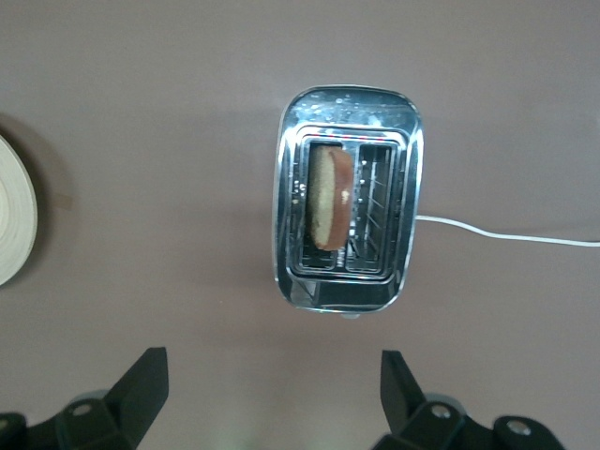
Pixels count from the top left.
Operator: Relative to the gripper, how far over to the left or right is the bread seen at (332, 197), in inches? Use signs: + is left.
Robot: -1.6
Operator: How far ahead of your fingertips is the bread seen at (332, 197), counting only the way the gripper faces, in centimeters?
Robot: 18.7
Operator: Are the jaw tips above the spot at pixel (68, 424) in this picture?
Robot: yes
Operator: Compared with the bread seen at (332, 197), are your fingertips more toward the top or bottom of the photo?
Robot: bottom
